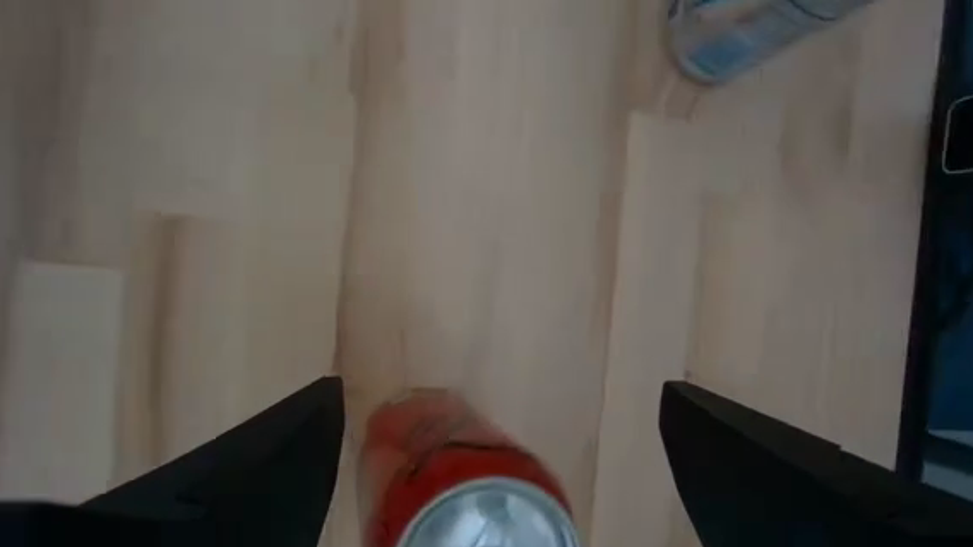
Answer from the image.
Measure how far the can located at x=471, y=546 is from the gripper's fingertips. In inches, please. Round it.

Something like 2 in.

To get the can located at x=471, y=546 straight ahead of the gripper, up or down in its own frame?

Shift down.

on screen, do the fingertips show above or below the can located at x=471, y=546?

The fingertips appear above the can located at x=471, y=546 in the picture.

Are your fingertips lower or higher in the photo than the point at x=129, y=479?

In the photo, the fingertips appear higher than the point at x=129, y=479.

